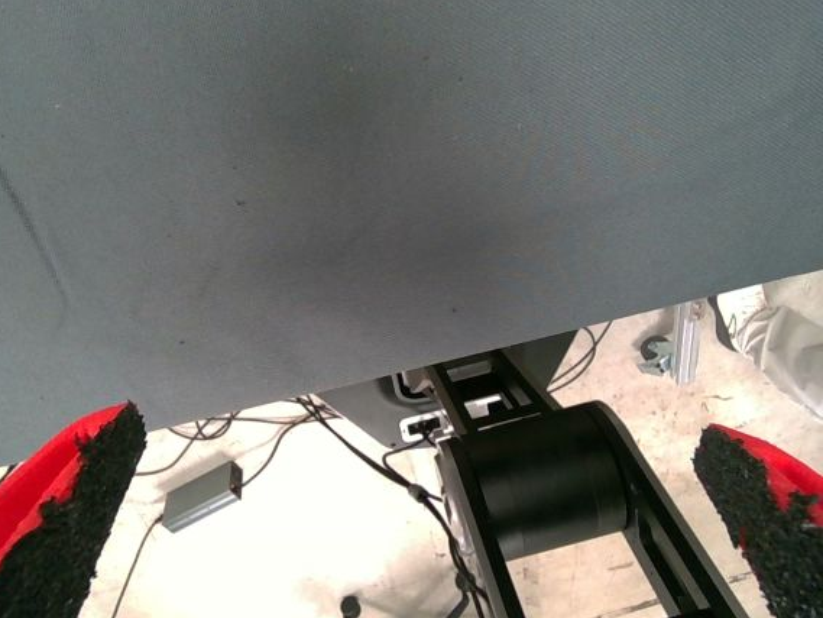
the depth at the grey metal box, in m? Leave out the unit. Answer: 1.38
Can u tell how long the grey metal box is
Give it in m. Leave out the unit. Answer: 0.23
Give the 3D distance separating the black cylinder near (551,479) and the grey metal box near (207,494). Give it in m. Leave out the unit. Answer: 1.09
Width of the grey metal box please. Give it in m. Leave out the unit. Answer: 0.09
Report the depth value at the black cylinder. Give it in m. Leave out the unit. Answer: 0.50
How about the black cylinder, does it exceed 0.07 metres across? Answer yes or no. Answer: yes
